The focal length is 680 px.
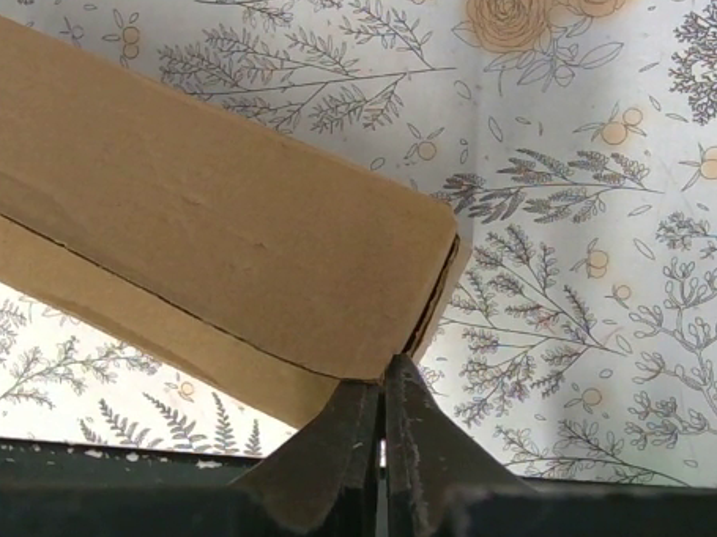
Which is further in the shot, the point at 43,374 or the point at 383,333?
the point at 43,374

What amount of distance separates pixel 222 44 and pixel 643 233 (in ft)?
0.757

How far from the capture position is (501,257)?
337 millimetres

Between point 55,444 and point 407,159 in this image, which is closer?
point 407,159

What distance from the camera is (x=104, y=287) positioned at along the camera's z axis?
0.155m

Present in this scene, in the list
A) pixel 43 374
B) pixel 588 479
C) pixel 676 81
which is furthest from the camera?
pixel 43 374

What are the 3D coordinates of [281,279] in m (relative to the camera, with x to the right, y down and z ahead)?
(-0.017, 0.002, 0.149)

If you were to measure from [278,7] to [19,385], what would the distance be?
0.266 m

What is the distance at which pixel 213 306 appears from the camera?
0.149 m

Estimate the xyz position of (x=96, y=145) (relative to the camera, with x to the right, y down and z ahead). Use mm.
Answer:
(-62, -29, 164)

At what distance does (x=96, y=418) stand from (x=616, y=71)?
33.9 cm

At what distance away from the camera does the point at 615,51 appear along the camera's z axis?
0.313 m

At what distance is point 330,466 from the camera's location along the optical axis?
0.084 m

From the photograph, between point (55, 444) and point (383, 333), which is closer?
point (383, 333)

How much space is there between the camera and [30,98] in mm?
170

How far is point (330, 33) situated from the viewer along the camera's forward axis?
0.342 m

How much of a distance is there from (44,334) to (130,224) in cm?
28.4

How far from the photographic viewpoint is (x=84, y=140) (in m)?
0.165

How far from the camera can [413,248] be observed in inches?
5.92

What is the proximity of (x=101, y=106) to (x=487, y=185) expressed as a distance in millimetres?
208

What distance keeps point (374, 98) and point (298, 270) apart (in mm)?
210

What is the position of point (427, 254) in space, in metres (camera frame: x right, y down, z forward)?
(0.015, -0.003, 0.150)

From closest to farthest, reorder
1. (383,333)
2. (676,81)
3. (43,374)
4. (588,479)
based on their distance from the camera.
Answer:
(383,333), (676,81), (588,479), (43,374)
